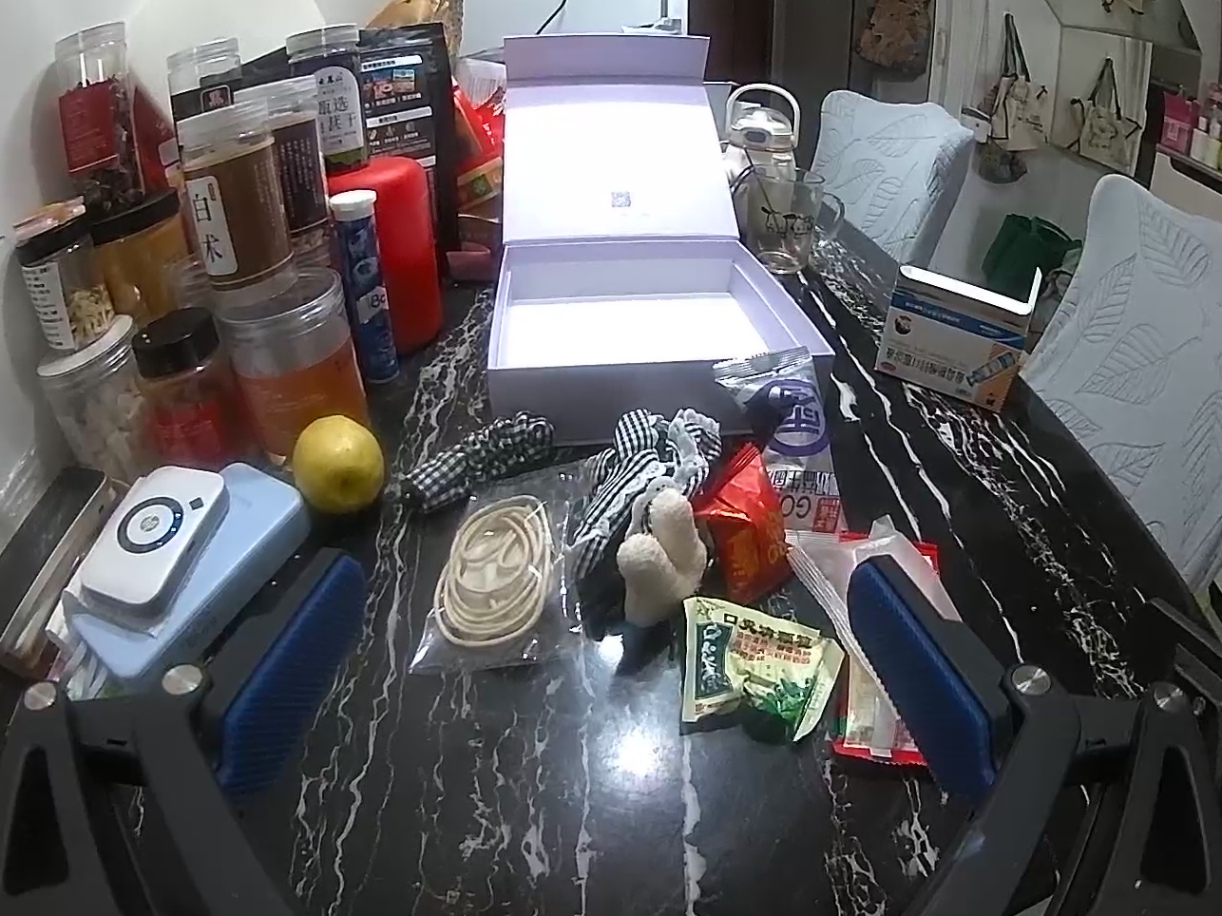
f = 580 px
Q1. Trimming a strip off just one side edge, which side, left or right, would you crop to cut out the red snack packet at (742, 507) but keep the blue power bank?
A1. right

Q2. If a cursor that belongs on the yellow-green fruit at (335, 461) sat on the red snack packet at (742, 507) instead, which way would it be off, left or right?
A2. right

